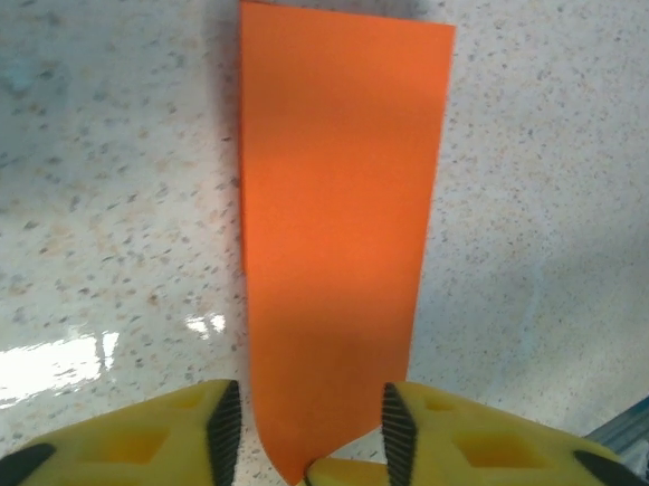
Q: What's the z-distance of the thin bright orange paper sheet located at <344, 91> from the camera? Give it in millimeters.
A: 162
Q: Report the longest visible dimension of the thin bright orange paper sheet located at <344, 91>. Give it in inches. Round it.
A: 8
